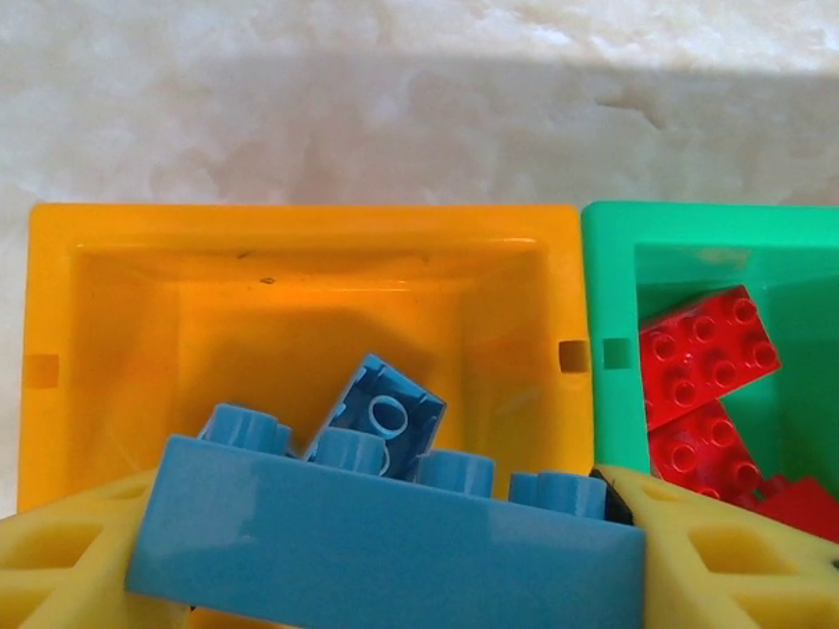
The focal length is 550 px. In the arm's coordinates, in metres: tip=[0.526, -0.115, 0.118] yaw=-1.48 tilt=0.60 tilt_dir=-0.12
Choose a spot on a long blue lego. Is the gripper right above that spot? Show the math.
Long blue lego: pixel (379, 539)
Spot straight below the gripper: (389, 499)
Gap right in the image ≈ -0.004 m
Gap up in the image ≈ -0.001 m
Image right, in the arm's axes = (cos(yaw), sin(yaw)) = (cos(-1.48), sin(-1.48)) = (0.091, -0.996)
Image up, in the arm's axes = (-sin(yaw), cos(yaw)) = (0.996, 0.091)
Move = gap right × image right + gap up × image up = -0.004 × (0.091, -0.996) + (-0.001) × (0.996, 0.091) = (-0.001, 0.004) m
Goal = tip + move = (0.526, -0.115) + (-0.001, 0.004) = (0.525, -0.111) m
Length of the move = √((-0.001)² + 0.004²) = 0.004 m
Lined up (within 0.02 m)? 0.004 < 0.02, so yes
